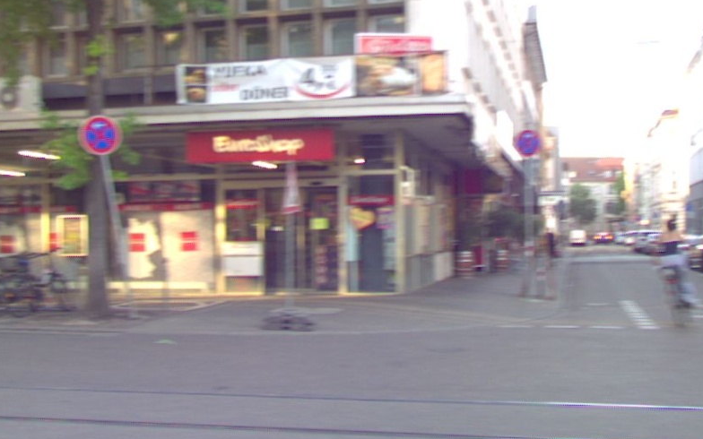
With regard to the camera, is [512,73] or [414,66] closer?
[414,66]

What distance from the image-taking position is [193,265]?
19.5 metres

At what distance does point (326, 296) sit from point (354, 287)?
0.83 meters

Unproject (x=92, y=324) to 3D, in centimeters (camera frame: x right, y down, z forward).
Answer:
(-419, 166, 1445)

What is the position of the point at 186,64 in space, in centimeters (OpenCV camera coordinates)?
(-349, -320, 1906)

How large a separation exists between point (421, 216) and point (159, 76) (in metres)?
6.41

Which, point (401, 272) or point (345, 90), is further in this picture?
point (401, 272)

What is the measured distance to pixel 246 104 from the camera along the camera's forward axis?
16915 millimetres

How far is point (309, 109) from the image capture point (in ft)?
54.8

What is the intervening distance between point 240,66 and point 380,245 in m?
4.64

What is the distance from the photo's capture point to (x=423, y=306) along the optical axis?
668 inches

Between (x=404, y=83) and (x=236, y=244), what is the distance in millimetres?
5385

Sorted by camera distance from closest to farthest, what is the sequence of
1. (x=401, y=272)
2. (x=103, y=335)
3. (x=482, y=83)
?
(x=103, y=335)
(x=401, y=272)
(x=482, y=83)

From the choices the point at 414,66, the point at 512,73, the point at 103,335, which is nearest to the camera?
the point at 103,335

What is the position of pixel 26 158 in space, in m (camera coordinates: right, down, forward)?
(-7.62, -1.41, 21.06)

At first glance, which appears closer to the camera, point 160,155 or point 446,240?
point 160,155

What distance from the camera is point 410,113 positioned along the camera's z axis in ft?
53.9

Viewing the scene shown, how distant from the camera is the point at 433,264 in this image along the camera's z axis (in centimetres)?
2286

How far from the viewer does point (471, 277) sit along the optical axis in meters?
25.8

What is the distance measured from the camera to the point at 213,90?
17108 millimetres

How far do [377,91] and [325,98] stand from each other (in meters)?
0.98

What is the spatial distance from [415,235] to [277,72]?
17.1ft

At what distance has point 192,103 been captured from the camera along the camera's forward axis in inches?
674
